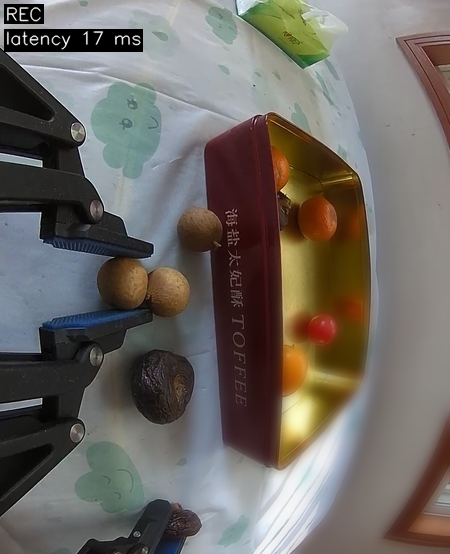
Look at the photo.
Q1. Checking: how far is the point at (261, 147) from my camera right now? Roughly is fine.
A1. Around 127mm.

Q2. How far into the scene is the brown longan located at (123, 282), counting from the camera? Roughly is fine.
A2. Around 101mm.

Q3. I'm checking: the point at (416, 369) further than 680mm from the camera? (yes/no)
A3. No.

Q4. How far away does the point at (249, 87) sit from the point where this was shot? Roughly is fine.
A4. Around 192mm.

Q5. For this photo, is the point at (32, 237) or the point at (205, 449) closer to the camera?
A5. The point at (32, 237).

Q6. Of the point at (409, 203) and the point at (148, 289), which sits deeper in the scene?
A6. The point at (409, 203).

